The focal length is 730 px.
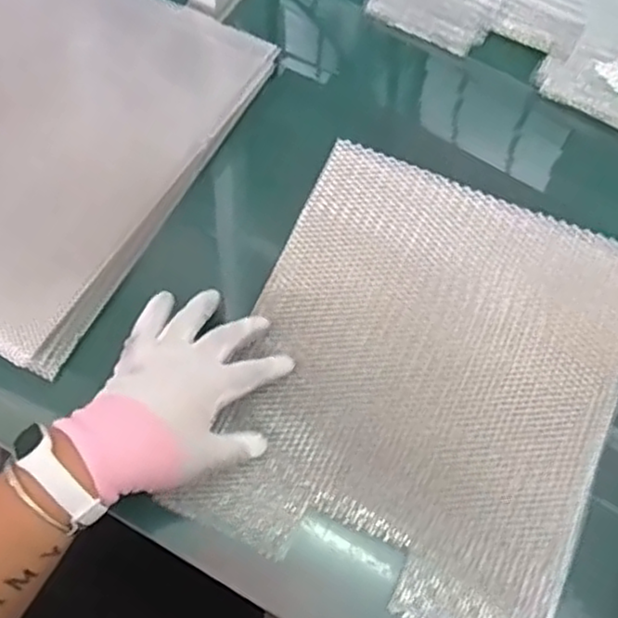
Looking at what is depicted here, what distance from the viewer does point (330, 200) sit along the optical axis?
0.595 metres

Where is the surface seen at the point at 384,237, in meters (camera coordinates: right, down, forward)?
(0.060, -0.055, 0.589)

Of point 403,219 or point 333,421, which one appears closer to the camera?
point 333,421

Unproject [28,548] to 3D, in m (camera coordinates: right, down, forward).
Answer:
(-0.162, 0.139, 0.402)

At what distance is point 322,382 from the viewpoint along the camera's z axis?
537 millimetres

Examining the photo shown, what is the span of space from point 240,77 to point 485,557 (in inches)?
16.92

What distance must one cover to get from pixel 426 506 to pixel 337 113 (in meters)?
0.675

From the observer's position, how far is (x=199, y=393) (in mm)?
471

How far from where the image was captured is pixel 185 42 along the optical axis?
679 mm

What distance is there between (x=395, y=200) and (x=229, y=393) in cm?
22.4

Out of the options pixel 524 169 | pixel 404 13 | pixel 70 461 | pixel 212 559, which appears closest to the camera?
pixel 70 461

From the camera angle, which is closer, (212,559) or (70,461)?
(70,461)

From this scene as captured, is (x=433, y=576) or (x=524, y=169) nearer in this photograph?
(x=433, y=576)

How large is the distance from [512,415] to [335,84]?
630mm

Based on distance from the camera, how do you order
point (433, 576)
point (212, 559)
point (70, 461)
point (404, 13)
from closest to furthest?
point (70, 461), point (433, 576), point (212, 559), point (404, 13)

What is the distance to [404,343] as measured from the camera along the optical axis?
0.556 meters

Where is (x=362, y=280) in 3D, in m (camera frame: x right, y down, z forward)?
(0.041, -0.020, 0.574)

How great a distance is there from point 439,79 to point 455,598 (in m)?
0.946

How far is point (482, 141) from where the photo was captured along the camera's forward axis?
4.252ft

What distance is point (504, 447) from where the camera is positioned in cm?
52.2

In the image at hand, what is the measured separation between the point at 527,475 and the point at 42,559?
0.328 metres

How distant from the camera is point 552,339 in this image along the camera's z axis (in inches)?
21.85

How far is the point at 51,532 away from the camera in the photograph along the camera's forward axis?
407 mm
